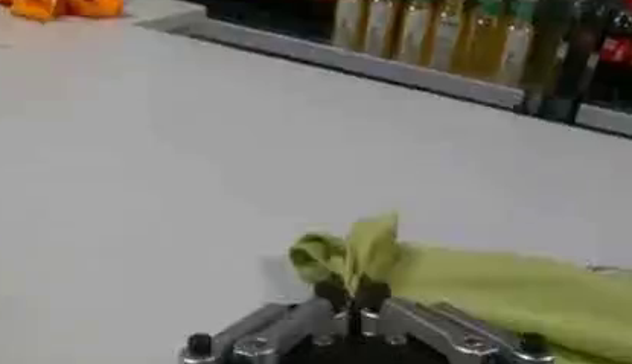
Query: Does the spot at pixel (500, 271) fall at a range of less than 0.4 m from the camera?
[A] Yes
[B] No
Result: A
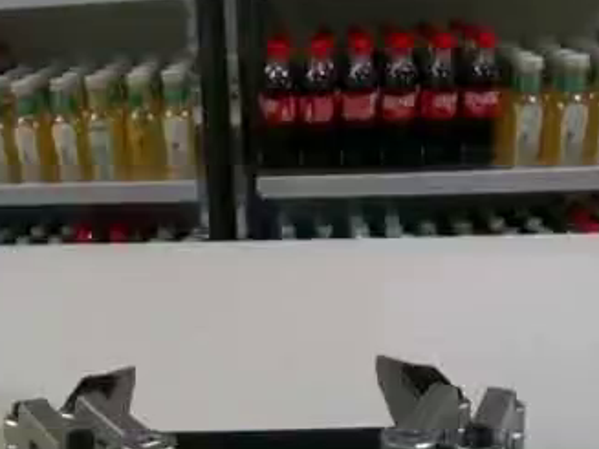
Query: Does the spot at pixel (211, 290) fall at a range of less than 0.3 m from the camera?
[A] No
[B] Yes
Result: A
